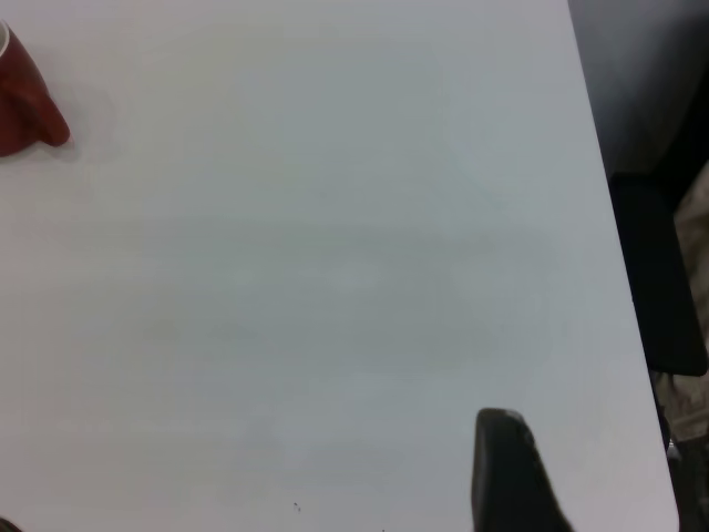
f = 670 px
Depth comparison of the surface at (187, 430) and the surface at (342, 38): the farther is the surface at (342, 38).
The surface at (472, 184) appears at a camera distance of 53.1 cm.
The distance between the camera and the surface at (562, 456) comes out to 43.2 cm.
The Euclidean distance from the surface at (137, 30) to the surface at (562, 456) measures 49.5 cm.
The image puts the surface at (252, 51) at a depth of 59.5 cm.
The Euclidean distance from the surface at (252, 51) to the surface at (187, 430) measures 33.7 cm.
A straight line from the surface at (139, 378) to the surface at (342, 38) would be 34.6 cm long.
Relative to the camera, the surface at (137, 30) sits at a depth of 60.5 cm.
